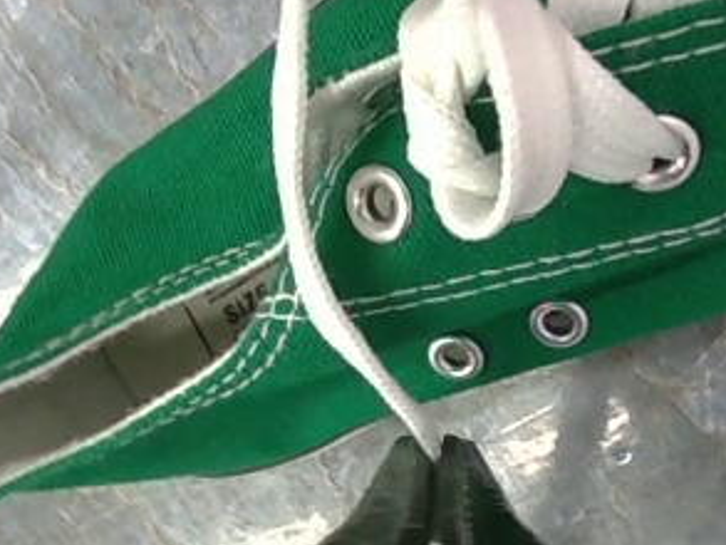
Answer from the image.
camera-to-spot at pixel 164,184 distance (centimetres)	16.7
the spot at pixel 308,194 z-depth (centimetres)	12.5
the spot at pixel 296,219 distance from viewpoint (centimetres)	11.9
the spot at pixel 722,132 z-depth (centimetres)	10.8
